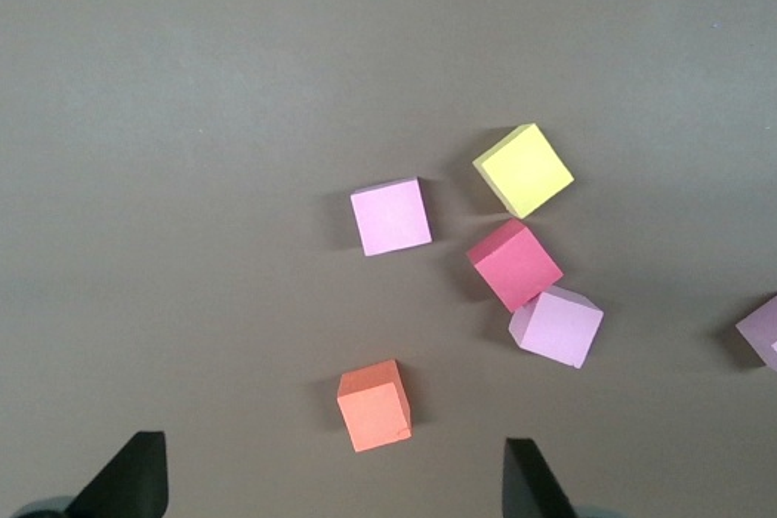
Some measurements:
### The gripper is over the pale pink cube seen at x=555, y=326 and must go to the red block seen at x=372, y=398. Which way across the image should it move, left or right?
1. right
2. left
2. left

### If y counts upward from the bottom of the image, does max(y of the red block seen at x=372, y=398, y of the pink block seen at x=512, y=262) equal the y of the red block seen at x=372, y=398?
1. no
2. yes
1. no

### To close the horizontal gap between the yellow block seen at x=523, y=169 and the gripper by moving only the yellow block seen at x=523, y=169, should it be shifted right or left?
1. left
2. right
1. left

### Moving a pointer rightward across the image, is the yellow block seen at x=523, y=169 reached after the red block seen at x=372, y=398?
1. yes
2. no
1. yes

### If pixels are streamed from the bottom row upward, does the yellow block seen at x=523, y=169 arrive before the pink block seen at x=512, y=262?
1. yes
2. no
2. no

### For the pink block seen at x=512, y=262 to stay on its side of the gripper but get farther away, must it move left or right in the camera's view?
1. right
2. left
1. right

